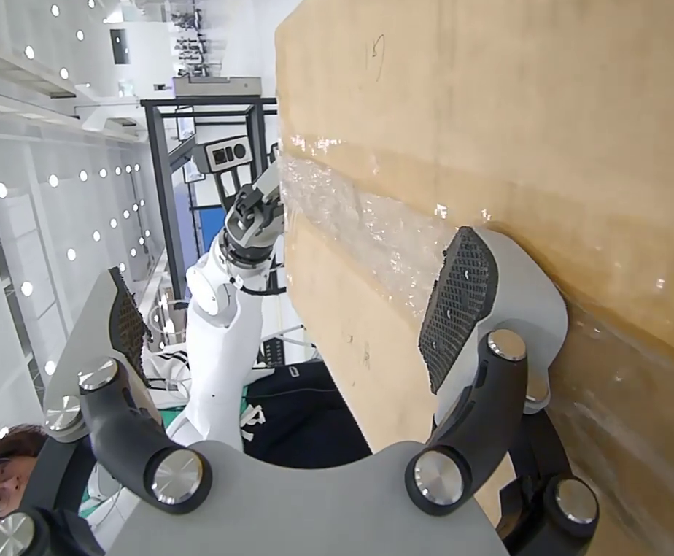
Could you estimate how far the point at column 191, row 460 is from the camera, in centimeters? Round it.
6 cm

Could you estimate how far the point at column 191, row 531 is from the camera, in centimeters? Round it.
6 cm

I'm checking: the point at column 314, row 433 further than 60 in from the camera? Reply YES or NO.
NO

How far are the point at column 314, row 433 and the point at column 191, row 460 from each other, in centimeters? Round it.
90 cm

